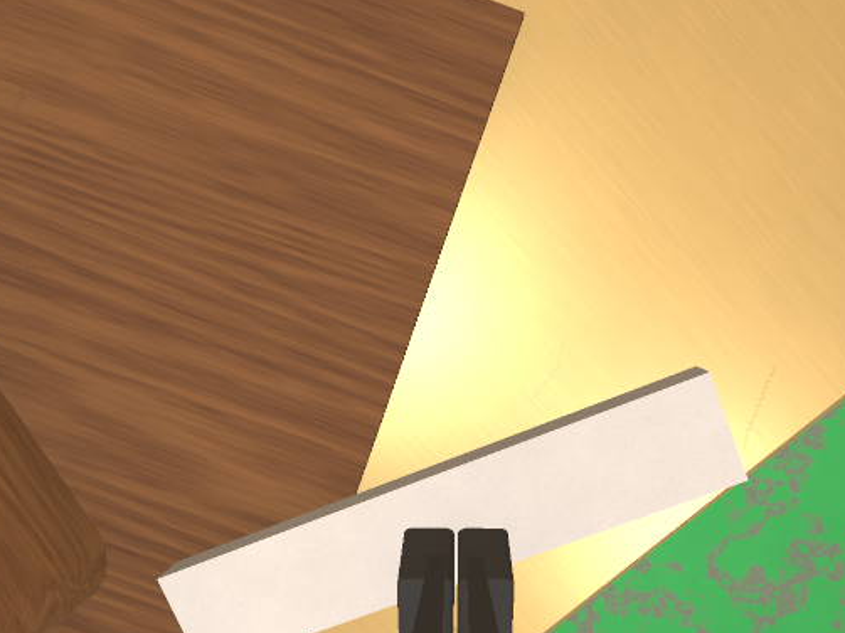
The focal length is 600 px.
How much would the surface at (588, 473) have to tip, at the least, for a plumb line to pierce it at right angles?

0°

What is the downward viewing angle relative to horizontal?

82°

